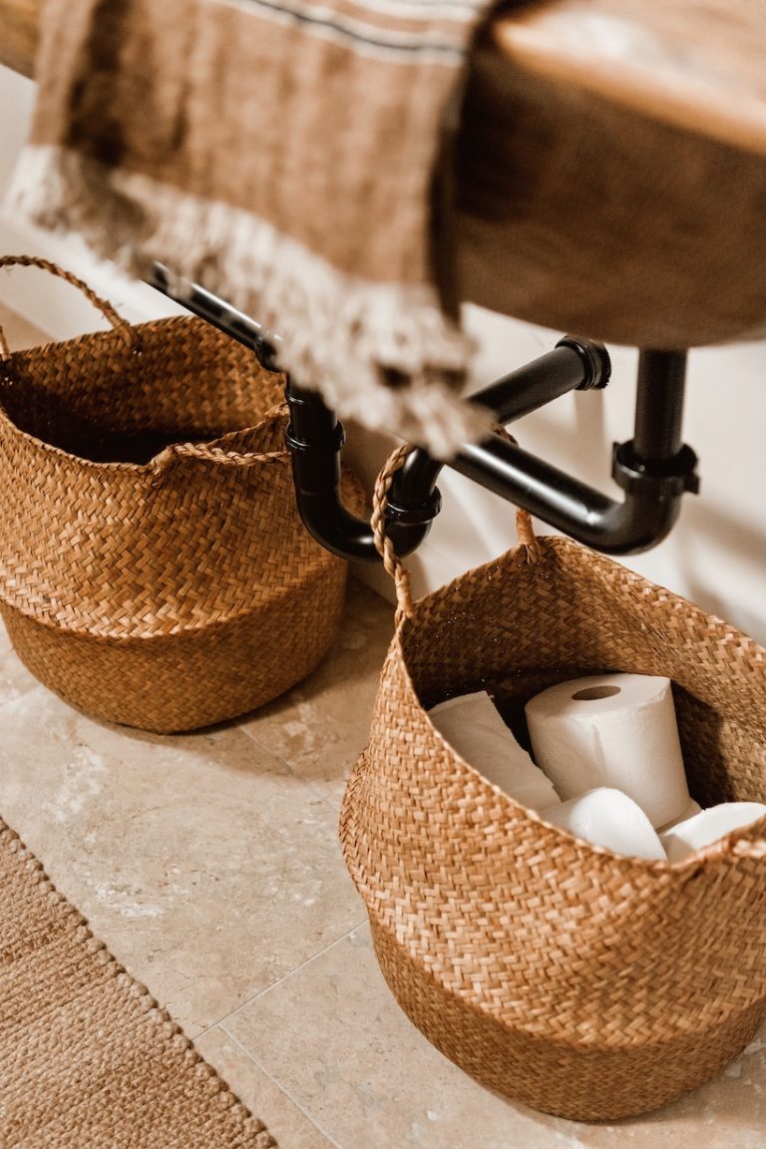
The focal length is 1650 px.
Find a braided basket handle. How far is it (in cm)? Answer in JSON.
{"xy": [388, 546], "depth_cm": 123.8}
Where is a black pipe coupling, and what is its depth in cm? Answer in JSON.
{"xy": [654, 473], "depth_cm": 97.8}
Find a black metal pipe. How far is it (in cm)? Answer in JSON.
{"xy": [493, 458], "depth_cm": 107.9}
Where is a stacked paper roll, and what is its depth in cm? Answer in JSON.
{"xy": [612, 740], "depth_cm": 133.8}
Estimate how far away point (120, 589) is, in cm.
151.1
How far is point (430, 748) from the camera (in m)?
1.184
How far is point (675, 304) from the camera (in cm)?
77.1
